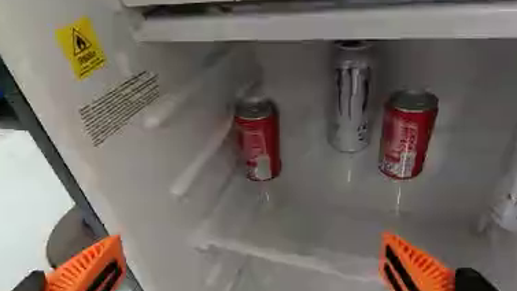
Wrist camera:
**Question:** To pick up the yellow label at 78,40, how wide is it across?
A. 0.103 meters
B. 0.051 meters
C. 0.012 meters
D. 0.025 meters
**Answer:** D

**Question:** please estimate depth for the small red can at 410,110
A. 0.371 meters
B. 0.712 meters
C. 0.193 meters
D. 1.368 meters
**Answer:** A

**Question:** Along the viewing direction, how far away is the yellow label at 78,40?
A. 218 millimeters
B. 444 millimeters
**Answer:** A

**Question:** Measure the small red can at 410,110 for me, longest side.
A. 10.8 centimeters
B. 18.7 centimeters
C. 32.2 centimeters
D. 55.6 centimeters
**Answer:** A

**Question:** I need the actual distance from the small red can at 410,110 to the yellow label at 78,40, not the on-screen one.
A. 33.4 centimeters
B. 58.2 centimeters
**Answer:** A

